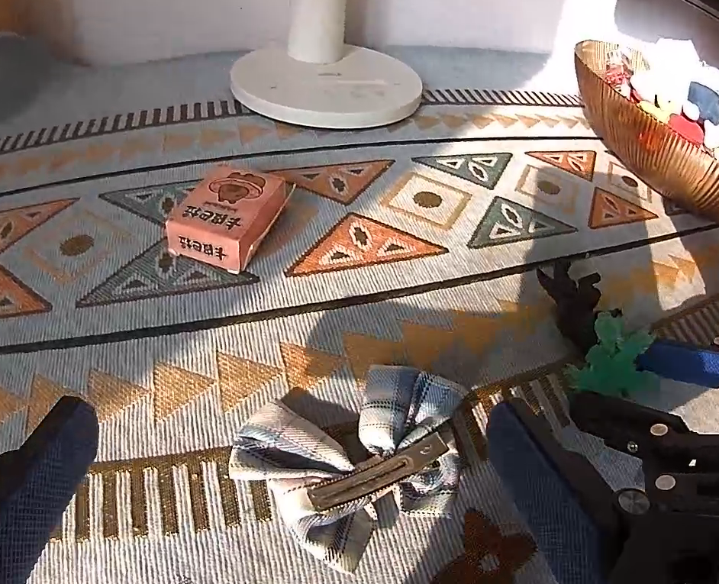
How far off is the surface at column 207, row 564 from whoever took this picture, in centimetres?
Somewhere near 12.8 centimetres.
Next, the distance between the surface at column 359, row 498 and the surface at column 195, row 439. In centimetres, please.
Best guess: 6.3 centimetres.
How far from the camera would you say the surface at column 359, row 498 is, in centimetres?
About 14.1 centimetres from the camera.
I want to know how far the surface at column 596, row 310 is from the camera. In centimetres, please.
It's 23.1 centimetres away.
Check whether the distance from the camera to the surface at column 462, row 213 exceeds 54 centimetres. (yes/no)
No
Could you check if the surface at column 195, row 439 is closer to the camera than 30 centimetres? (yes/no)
Yes
